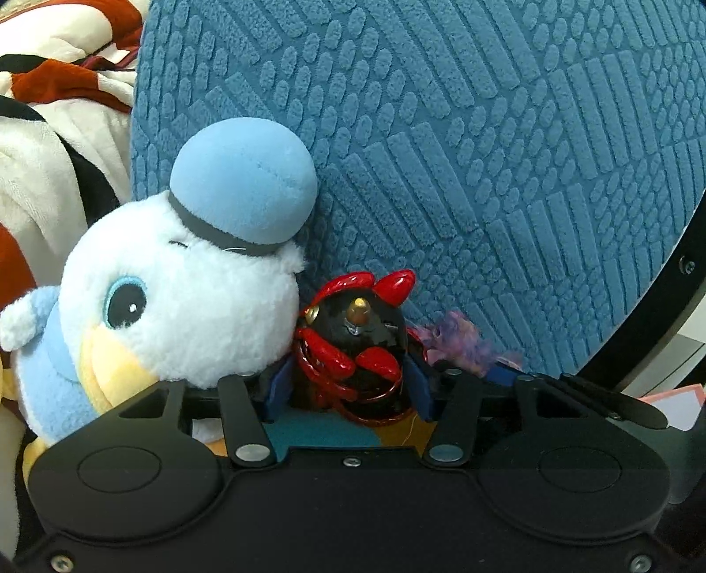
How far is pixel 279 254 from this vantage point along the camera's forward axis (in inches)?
5.60

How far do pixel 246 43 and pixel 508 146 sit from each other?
0.474ft

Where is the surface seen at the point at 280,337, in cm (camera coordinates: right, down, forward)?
(-2.9, 2.4, 13.7)

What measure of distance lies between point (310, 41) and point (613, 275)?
24.3 centimetres

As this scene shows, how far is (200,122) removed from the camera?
0.501 ft

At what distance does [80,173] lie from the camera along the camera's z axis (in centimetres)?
19.7

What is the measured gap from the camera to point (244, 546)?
0.036m

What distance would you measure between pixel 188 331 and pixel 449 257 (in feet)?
0.497

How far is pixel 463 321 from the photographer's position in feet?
0.711

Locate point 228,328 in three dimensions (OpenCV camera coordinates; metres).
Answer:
(-0.046, 0.018, 0.118)

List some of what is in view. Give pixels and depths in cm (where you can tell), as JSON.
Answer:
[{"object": "big blue cushion", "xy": [463, 154], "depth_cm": 15.8}, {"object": "white duck plushie", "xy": [177, 308], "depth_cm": 10.9}, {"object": "striped blanket", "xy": [53, 110]}]

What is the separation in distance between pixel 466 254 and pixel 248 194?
13.3cm

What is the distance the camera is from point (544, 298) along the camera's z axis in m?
0.208

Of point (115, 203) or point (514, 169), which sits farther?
point (115, 203)

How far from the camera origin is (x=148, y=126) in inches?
5.88

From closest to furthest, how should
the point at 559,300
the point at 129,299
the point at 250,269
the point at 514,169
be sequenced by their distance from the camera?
the point at 129,299, the point at 250,269, the point at 514,169, the point at 559,300

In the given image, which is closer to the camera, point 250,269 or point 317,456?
point 317,456

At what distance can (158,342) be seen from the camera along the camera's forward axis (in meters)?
0.104
